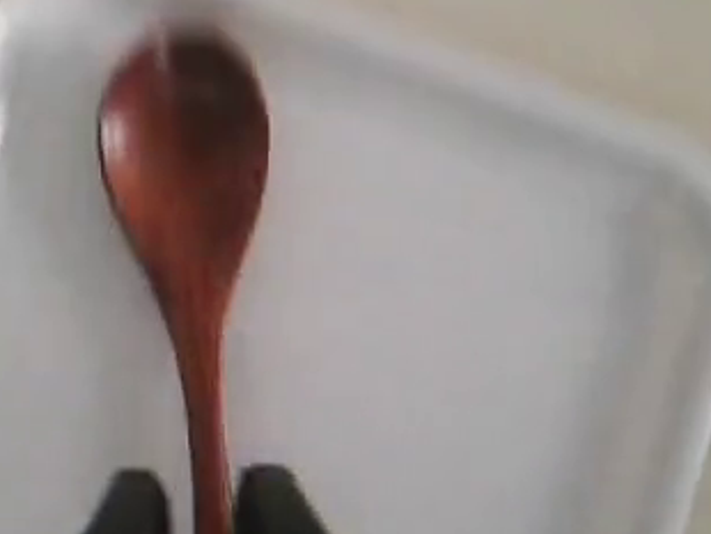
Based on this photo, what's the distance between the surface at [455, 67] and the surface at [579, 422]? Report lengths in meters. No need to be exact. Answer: 0.09 meters.
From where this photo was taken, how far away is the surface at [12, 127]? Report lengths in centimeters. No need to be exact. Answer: 28 centimeters.
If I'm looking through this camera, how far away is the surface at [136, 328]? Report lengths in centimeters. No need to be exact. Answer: 28 centimeters.
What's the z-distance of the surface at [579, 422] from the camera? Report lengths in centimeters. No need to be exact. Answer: 29 centimeters.
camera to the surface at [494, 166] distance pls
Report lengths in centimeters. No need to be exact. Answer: 29 centimeters.
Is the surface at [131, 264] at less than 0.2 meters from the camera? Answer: No.
